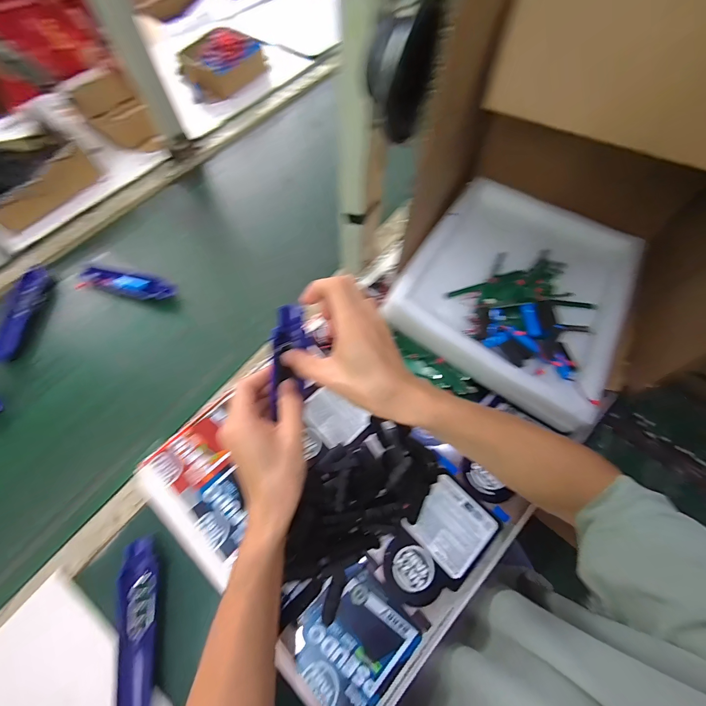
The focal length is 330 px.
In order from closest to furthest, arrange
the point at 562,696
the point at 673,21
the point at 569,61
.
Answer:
the point at 562,696, the point at 673,21, the point at 569,61

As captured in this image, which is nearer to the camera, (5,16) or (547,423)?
(547,423)

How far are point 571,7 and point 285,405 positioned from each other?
753mm

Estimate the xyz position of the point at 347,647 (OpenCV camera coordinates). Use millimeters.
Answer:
(-6, 307, 342)

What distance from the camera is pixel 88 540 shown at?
1.270 feet

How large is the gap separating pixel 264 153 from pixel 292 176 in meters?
0.079

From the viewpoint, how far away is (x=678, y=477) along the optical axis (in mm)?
757

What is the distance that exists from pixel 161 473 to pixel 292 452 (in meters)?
0.218

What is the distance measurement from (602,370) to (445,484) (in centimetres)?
25.0

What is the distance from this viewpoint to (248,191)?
68.3cm

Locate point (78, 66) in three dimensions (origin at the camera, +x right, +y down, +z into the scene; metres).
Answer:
(-0.697, -0.727, 0.832)

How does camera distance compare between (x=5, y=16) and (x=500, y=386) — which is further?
(x=5, y=16)

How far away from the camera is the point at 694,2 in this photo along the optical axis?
1.219ft

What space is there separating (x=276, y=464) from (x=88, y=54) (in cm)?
117.3

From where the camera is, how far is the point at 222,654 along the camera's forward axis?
0.258 metres

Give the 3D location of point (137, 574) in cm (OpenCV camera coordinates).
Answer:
(-24.3, 25.0, 36.9)

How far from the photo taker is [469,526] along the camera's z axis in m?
0.386

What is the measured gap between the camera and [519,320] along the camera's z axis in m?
0.447

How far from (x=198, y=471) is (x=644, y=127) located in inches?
30.51

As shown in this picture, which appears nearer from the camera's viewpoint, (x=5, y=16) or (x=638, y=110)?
(x=638, y=110)

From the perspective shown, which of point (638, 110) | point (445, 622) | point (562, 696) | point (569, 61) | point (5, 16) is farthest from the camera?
point (5, 16)

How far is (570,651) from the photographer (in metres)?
0.265

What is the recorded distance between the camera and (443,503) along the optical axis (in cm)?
39.9
